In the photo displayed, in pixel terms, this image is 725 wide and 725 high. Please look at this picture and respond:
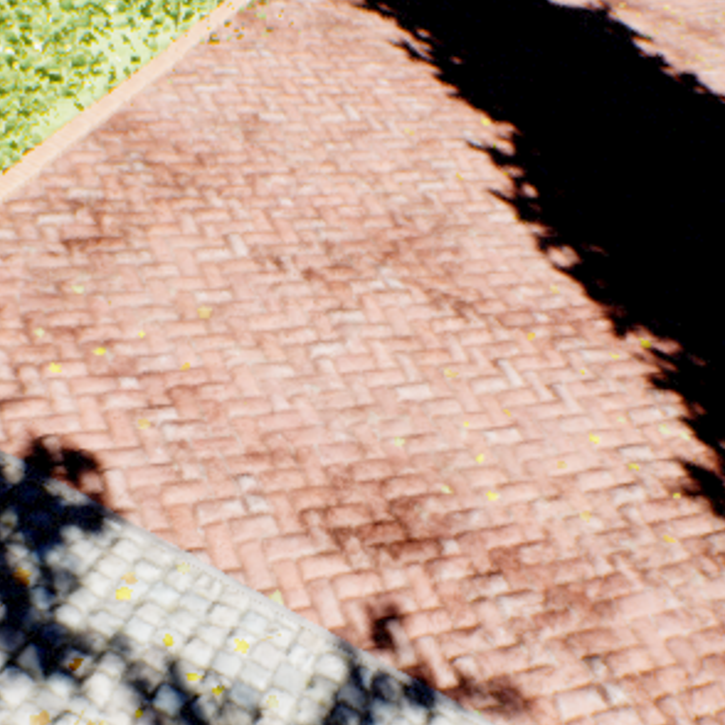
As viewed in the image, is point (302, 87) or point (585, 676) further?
point (302, 87)

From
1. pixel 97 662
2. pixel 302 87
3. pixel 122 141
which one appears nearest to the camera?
pixel 97 662

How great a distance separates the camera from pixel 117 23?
870 cm

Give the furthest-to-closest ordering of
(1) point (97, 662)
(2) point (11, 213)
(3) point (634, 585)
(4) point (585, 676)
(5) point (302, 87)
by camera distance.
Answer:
(5) point (302, 87)
(2) point (11, 213)
(3) point (634, 585)
(4) point (585, 676)
(1) point (97, 662)

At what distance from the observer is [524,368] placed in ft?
21.9

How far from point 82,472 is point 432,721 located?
2.65m

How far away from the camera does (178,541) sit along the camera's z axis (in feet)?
15.6

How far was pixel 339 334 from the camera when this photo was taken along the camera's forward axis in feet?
21.0

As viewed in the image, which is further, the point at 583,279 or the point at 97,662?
the point at 583,279

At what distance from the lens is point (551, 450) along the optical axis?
6.14m

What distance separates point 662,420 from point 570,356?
2.92 feet

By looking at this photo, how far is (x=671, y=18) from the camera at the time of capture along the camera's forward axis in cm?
1318

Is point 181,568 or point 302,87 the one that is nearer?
point 181,568

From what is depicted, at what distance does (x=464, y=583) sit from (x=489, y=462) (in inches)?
42.0

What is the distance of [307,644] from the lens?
4.49 metres

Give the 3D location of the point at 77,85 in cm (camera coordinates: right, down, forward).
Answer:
(-279, -265, 773)

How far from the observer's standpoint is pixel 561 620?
5.13m

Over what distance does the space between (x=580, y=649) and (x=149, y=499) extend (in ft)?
9.56

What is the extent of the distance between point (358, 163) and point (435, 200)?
84 centimetres

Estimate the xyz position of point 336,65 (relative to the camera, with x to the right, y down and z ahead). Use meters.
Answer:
(-0.34, -3.27, 9.27)

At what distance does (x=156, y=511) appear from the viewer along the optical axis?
4863 millimetres

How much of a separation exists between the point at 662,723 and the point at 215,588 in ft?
9.32

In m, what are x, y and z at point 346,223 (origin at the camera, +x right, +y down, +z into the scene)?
(-0.18, -1.23, 7.39)
